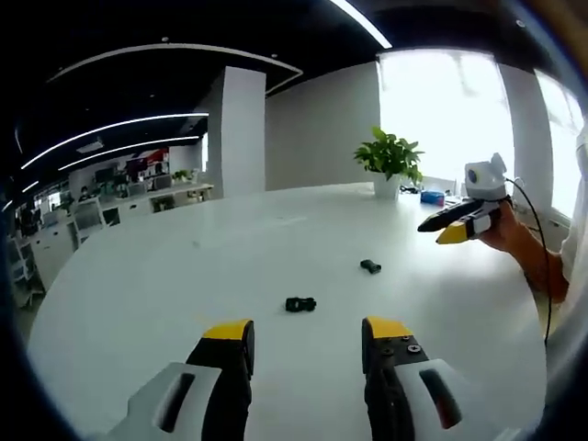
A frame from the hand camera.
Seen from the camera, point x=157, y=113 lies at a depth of 113.6 in.
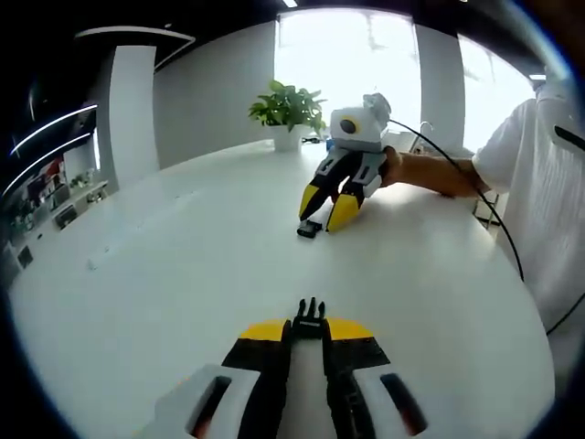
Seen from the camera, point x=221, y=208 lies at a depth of 12.0 in.
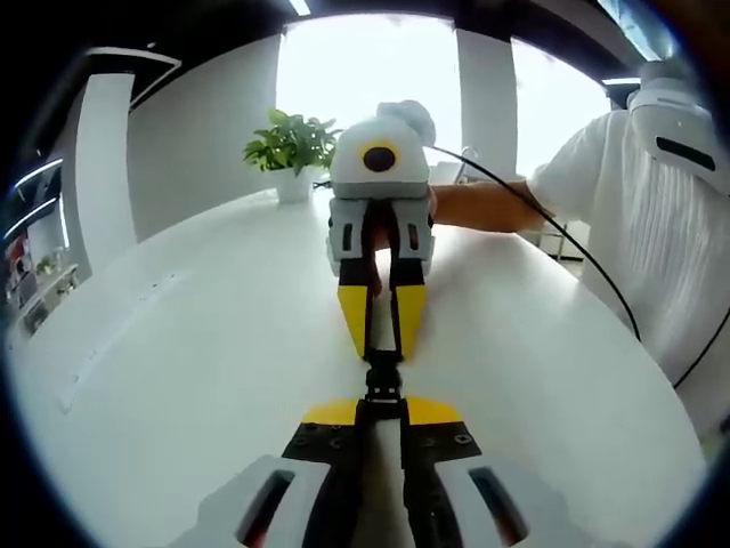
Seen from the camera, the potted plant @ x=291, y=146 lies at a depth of 26.5 in.
